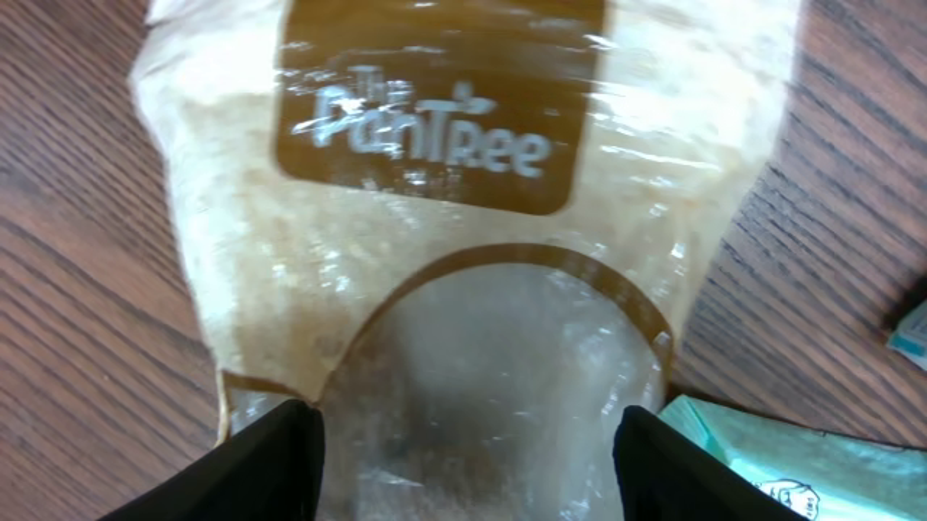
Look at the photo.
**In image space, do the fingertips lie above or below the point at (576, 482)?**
above

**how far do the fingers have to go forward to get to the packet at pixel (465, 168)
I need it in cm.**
5.2

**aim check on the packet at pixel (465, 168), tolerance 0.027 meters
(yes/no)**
no

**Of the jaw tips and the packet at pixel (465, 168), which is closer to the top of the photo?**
the packet at pixel (465, 168)

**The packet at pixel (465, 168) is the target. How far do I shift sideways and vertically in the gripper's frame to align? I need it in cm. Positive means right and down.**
(0.1, -3.9)

